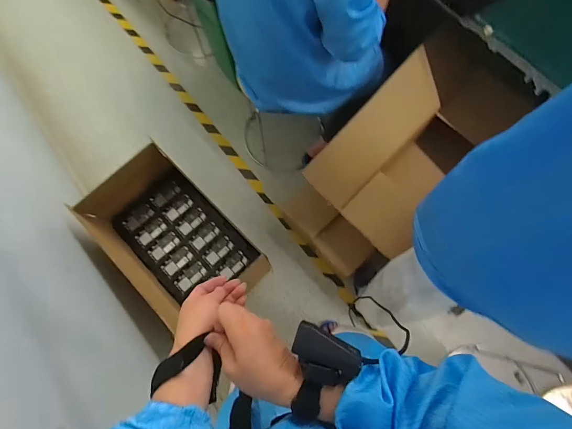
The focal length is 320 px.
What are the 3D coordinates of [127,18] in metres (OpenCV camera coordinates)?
(-0.897, -1.110, 1.810)

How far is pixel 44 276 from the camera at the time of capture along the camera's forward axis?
799mm

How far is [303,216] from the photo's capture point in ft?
4.232

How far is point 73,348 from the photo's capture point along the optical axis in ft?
2.373

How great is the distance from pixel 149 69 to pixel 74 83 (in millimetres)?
357

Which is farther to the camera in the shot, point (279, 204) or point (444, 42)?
point (279, 204)

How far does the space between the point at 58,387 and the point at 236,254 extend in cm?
70.0

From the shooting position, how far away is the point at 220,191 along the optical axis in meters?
1.503

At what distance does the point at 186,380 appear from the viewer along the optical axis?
33.4 cm

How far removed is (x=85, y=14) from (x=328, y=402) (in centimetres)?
228.2

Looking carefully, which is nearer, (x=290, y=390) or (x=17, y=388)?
(x=290, y=390)

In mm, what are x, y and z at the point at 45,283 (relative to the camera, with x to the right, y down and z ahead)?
(-584, 169, 778)

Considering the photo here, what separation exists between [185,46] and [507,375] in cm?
212.8

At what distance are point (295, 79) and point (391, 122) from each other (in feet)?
1.025

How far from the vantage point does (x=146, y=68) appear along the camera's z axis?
163.0 centimetres

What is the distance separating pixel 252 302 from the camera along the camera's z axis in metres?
1.376

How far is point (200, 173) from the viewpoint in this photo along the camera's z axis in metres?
1.538

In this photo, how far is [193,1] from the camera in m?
1.390

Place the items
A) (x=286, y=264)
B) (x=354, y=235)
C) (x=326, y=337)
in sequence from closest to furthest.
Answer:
(x=326, y=337) → (x=354, y=235) → (x=286, y=264)

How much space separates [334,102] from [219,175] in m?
0.697

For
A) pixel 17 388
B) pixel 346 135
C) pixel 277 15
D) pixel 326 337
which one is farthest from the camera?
pixel 346 135

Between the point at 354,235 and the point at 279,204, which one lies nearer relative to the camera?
the point at 354,235

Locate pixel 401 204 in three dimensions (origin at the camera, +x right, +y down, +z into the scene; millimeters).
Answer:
(380, -32, 1053)
